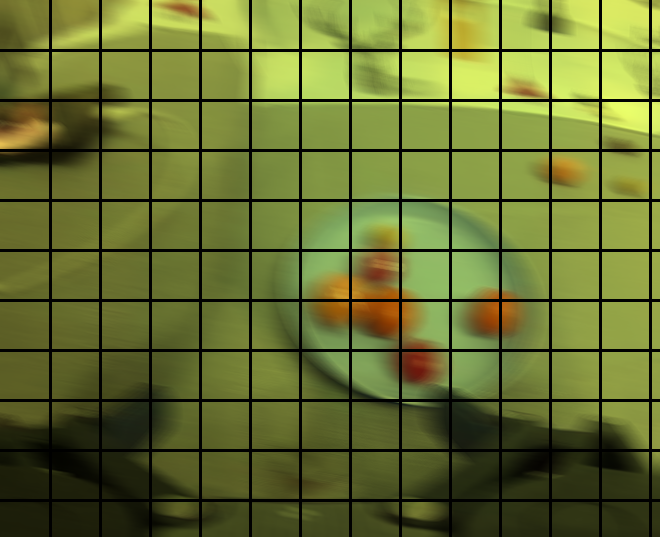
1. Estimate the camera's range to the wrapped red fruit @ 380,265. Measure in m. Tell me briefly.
Around 0.320 m.
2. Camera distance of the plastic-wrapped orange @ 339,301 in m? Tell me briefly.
The camera is 0.289 m from the plastic-wrapped orange @ 339,301.
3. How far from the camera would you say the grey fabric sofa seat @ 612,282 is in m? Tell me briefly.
I'd estimate 0.338 m.
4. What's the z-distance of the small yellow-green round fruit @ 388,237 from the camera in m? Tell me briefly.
I'd say 0.352 m.
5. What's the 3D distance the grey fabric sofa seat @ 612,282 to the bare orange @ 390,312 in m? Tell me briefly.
The distance is about 0.251 m.
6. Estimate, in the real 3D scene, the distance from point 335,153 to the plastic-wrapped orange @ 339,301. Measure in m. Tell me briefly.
~0.224 m
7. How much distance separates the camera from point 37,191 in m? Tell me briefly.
Estimated at 0.193 m.
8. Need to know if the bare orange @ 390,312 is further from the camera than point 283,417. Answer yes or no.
yes
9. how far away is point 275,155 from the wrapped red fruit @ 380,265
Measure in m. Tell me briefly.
Estimated: 0.205 m.
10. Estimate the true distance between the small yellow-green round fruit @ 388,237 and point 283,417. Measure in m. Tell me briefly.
Looks like 0.183 m.
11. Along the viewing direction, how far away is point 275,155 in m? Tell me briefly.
It's 0.446 m away.
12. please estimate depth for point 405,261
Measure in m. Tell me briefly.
The camera is 0.346 m from point 405,261.
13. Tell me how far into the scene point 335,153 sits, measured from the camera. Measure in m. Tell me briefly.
It's about 0.451 m away.
